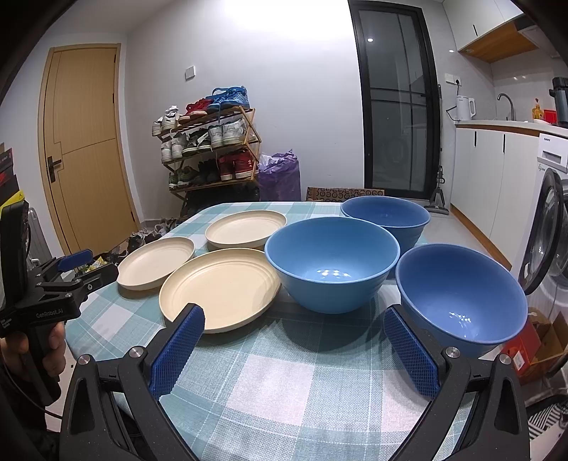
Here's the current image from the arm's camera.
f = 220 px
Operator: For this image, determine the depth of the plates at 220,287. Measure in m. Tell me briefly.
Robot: Looks like 0.328 metres.
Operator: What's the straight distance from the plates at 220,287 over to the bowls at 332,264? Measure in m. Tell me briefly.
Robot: They're about 0.183 metres apart.
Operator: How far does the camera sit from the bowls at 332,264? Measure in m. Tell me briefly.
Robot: I'd estimate 0.345 metres.
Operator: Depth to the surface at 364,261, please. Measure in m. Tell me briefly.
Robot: Looks like 0.316 metres.
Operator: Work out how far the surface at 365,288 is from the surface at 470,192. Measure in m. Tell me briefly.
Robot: The distance is about 1.823 metres.
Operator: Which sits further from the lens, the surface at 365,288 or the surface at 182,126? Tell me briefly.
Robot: I think the surface at 182,126.
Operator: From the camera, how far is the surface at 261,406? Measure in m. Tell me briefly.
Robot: About 0.166 metres from the camera.
